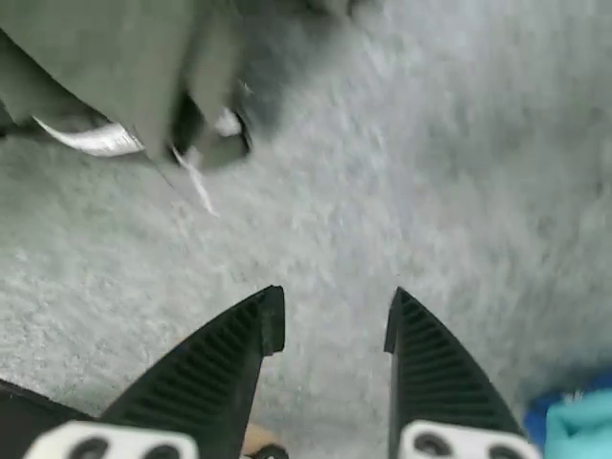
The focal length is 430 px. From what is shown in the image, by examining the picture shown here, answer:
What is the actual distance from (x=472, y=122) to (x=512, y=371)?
0.149 metres

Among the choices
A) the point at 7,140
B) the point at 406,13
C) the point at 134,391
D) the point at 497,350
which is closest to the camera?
the point at 134,391

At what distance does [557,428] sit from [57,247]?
268 mm

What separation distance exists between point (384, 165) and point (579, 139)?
0.281ft

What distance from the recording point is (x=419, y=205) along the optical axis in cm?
20.5

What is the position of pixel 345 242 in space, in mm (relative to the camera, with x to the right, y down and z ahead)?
(15, 6, 215)

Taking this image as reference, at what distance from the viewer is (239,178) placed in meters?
0.201

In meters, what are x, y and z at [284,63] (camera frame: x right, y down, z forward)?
(-0.013, -0.069, 0.179)

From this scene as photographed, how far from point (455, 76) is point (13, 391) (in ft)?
0.982

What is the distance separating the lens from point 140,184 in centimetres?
20.3

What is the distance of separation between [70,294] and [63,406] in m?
0.086

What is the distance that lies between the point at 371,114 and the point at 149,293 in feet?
0.480

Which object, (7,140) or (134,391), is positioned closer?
(134,391)

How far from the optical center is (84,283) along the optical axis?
0.744 feet

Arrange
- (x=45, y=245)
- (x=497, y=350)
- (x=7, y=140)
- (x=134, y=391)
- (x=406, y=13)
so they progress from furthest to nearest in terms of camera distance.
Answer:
(x=497, y=350)
(x=45, y=245)
(x=7, y=140)
(x=406, y=13)
(x=134, y=391)

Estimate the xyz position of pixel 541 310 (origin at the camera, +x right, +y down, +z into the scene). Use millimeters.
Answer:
(120, 43, 230)

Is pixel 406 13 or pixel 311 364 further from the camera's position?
pixel 311 364

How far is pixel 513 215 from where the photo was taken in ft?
0.679

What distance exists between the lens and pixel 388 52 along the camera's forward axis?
6.92 inches

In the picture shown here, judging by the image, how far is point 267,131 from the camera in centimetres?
19.1

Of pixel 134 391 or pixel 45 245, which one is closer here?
pixel 134 391

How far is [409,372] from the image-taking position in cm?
9.4

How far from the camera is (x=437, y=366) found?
3.79 inches
